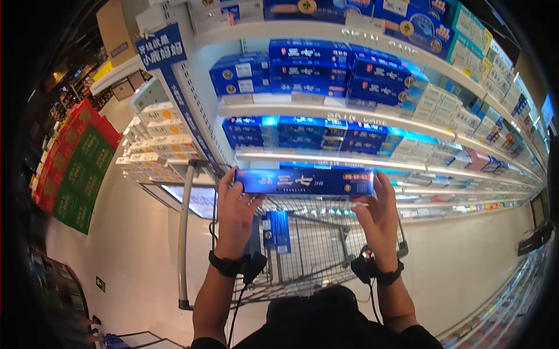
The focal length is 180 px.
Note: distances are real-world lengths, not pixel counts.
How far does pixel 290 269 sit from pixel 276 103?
30.73 inches

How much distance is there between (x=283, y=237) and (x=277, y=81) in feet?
2.273

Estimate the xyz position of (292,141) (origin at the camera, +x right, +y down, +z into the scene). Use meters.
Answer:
(0.015, -0.145, 0.646)

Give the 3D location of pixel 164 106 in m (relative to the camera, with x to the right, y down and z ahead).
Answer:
(-0.424, -0.257, 0.468)

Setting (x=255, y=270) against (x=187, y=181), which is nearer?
(x=255, y=270)

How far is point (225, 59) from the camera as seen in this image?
46.6 centimetres

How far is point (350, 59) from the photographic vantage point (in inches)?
15.52

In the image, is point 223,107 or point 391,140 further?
point 391,140

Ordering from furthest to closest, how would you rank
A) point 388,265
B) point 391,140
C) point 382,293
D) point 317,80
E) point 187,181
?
point 391,140 > point 187,181 > point 317,80 > point 382,293 > point 388,265

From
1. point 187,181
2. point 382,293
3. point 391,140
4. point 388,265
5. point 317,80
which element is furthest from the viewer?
point 391,140

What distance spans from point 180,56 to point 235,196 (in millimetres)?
329

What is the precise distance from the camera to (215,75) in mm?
446

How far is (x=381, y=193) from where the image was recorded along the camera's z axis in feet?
0.890

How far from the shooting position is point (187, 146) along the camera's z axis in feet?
1.799

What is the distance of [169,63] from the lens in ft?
0.904

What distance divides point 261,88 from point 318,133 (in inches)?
9.37

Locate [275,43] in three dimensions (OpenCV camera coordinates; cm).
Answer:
(-3.4, -37.8, 38.7)

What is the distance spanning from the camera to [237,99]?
0.488 meters

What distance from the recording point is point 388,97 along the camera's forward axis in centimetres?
42.2

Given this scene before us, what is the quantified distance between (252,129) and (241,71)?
212mm

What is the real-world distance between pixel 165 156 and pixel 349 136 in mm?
727

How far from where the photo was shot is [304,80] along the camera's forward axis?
46.6 cm
